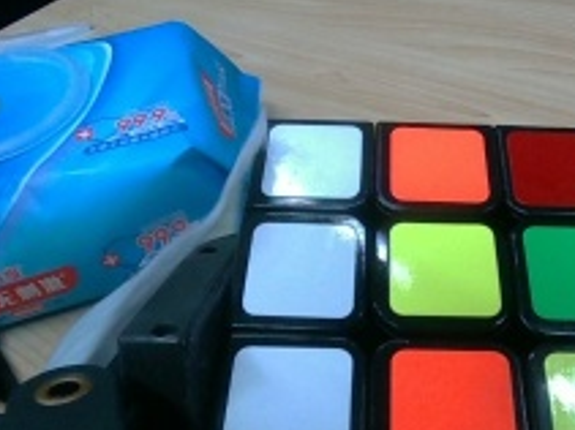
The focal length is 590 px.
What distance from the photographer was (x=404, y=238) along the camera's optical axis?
0.087m

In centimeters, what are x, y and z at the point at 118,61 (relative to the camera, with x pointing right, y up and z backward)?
(-7.4, 6.8, -27.9)

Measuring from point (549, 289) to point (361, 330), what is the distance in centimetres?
2.7

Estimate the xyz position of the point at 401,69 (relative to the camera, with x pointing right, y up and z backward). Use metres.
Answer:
(0.070, 0.087, -0.355)

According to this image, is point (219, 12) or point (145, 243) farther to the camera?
point (219, 12)

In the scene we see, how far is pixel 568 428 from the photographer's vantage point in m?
0.067

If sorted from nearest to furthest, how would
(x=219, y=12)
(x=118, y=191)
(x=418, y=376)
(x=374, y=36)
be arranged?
(x=418, y=376), (x=118, y=191), (x=374, y=36), (x=219, y=12)

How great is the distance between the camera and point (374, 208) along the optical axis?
0.091 meters

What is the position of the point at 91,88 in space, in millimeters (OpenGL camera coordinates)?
(-81, 53, -265)

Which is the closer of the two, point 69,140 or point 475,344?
point 475,344

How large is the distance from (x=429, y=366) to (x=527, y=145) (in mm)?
43

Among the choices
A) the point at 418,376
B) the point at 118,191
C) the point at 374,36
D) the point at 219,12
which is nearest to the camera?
the point at 418,376

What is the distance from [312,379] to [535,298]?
3.3 cm

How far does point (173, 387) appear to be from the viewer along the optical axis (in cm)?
7.0

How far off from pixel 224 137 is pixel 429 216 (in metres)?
0.168

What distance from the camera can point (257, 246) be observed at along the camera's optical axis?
8.9cm

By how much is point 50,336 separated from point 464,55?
268 millimetres

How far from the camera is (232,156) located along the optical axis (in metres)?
0.246

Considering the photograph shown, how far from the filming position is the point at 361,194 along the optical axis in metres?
0.093

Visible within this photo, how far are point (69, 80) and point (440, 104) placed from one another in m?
0.182

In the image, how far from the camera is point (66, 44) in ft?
0.982

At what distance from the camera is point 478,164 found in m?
0.094

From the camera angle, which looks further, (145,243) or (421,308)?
(145,243)
